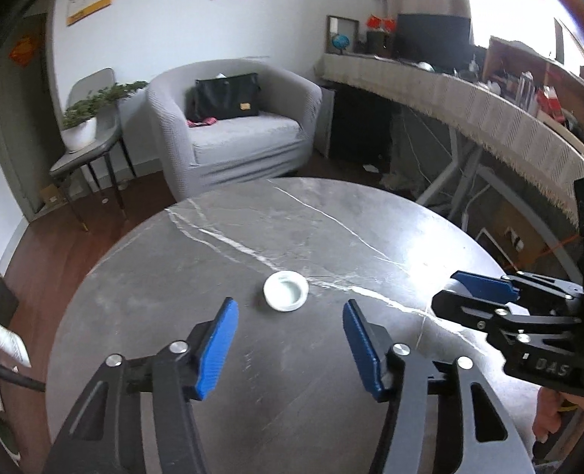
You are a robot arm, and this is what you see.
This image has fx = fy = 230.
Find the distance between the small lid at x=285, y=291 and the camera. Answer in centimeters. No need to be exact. 17
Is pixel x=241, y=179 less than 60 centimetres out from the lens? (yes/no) No
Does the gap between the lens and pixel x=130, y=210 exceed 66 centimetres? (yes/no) Yes
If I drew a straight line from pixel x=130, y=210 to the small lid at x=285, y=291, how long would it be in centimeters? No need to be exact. 126
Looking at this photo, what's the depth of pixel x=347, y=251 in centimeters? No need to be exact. 21
